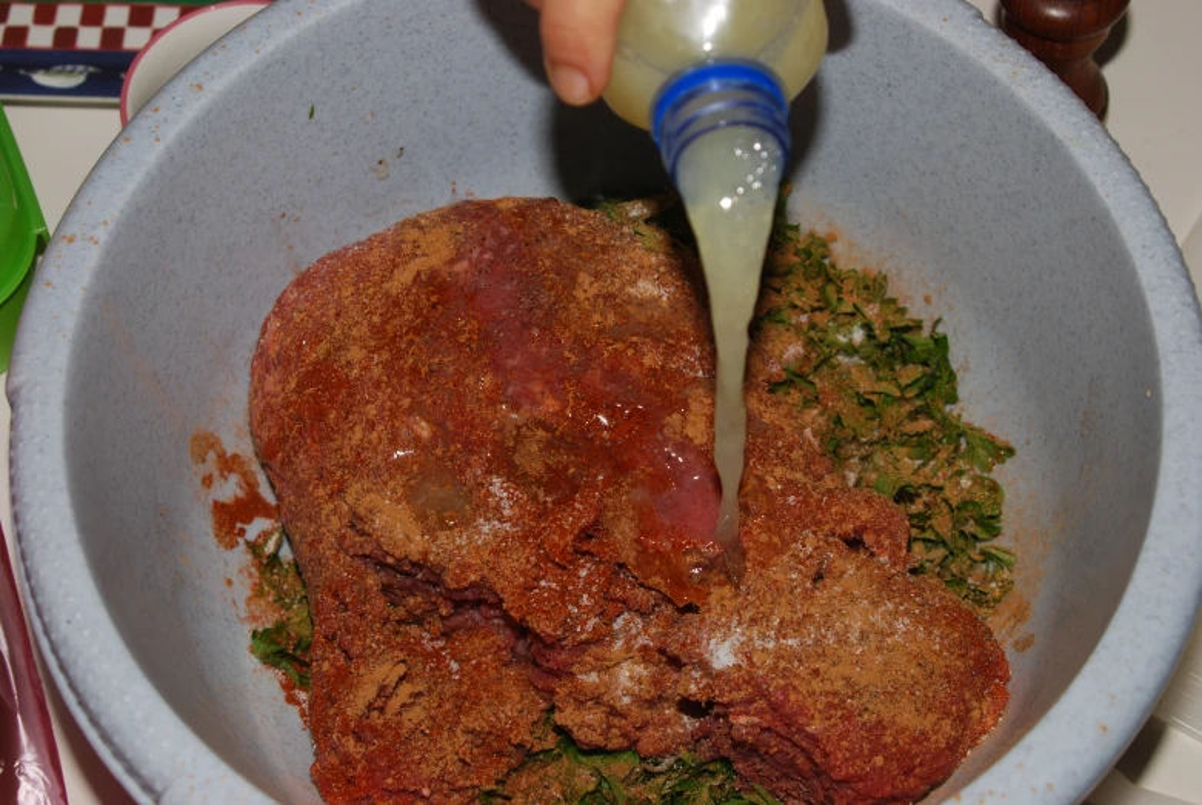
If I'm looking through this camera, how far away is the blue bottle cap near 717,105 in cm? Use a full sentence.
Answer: From the look of it, the blue bottle cap near 717,105 is 49 centimetres from the camera.
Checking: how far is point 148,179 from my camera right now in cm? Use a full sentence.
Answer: Relative to the camera, point 148,179 sits at a depth of 57 centimetres.
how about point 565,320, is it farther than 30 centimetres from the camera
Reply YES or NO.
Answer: YES
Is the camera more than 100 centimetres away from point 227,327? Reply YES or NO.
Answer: NO
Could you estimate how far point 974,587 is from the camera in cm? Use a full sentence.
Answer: From the viewpoint of this photo, point 974,587 is 60 centimetres away.
